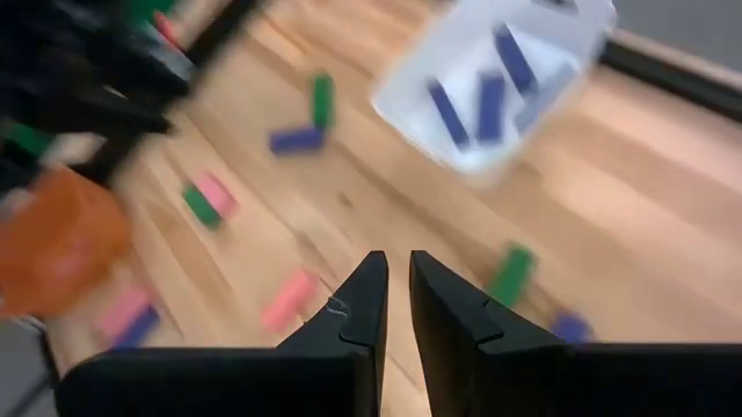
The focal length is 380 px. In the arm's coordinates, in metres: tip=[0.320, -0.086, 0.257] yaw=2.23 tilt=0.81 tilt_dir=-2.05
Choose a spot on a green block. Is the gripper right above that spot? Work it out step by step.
Green block: pixel (506, 287)
Where the gripper would land: (498, 321)
Offset right in the image ≈ 0.011 m
Offset up in the image ≈ 0.028 m
Image right, in the arm's axes = (cos(yaw), sin(yaw)) = (cos(2.23), sin(2.23)) = (-0.612, 0.790)
Image up, in the arm's axes = (-sin(yaw), cos(yaw)) = (-0.790, -0.612)
Move = offset right × image right + offset up × image up = 0.011 × (-0.612, 0.790) + 0.028 × (-0.790, -0.612) = (-0.029, -0.008) m
Goal = tip + move = (0.320, -0.086) + (-0.029, -0.008) = (0.291, -0.094) m
Length of the move = √((-0.029)² + (-0.008)²) = 0.030 m
Lined up (within 0.02 m)? 0.030 ≥ 0.02, so no
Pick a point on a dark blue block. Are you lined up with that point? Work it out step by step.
Dark blue block: pixel (508, 50)
Where the gripper would land: (498, 321)
Offset right in the image ≈ 0.043 m
Offset up in the image ≈ 0.274 m
Image right, in the arm's axes = (cos(yaw), sin(yaw)) = (cos(2.23), sin(2.23)) = (-0.612, 0.790)
Image up, in the arm's axes = (-sin(yaw), cos(yaw)) = (-0.790, -0.612)
Move = offset right × image right + offset up × image up = 0.043 × (-0.612, 0.790) + 0.274 × (-0.790, -0.612) = (-0.243, -0.134) m
Goal = tip + move = (0.320, -0.086) + (-0.243, -0.134) = (0.077, -0.220) m
Length of the move = √((-0.243)² + (-0.134)²) = 0.277 m
Lined up (within 0.02 m)? 0.277 ≥ 0.02, so no
